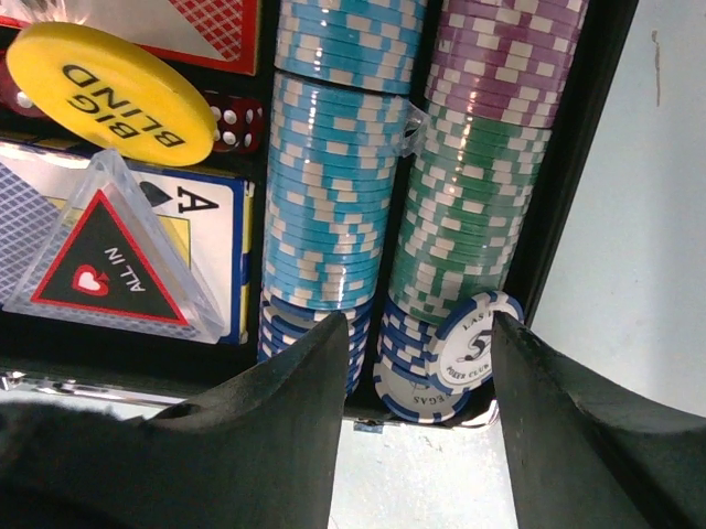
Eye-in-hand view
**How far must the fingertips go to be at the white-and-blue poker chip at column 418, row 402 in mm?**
Roughly 42 millimeters.

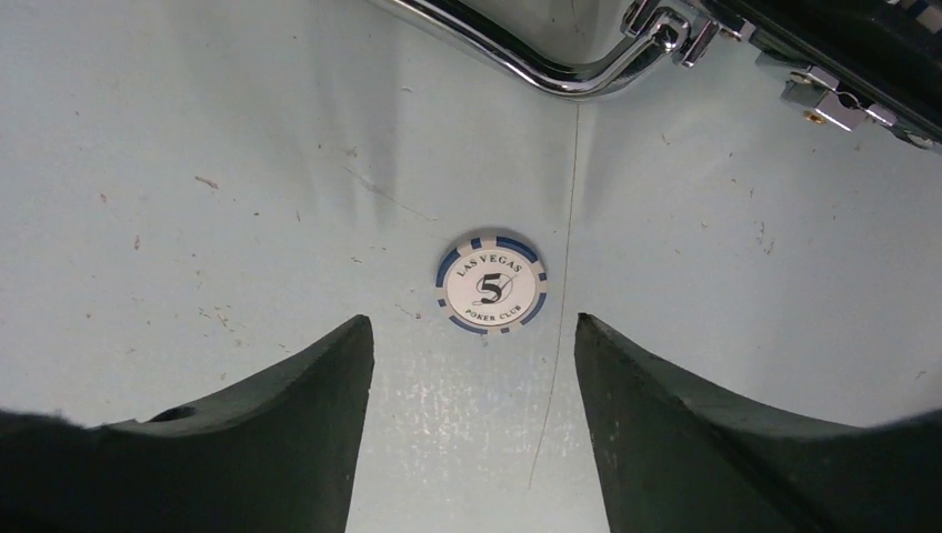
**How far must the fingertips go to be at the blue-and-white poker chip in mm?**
Roughly 28 millimeters.

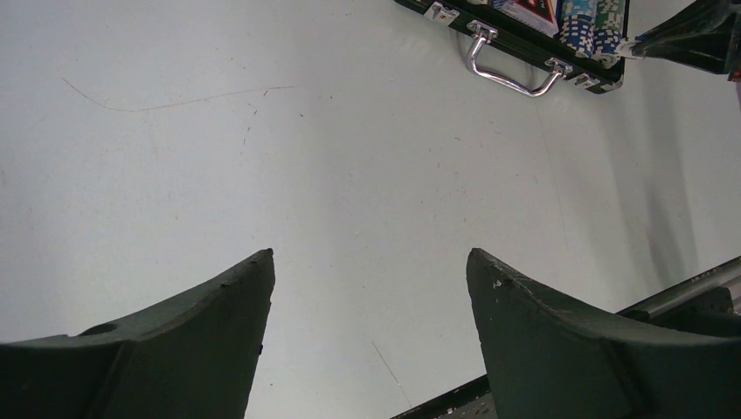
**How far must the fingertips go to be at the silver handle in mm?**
Roughly 317 millimeters.

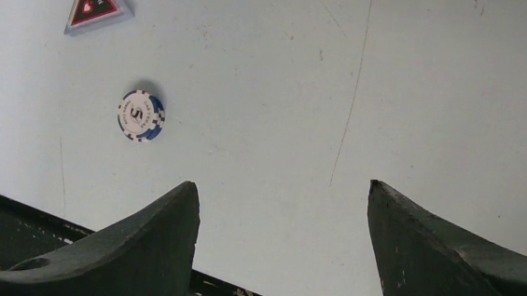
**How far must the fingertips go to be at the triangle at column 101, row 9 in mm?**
Roughly 289 millimeters.

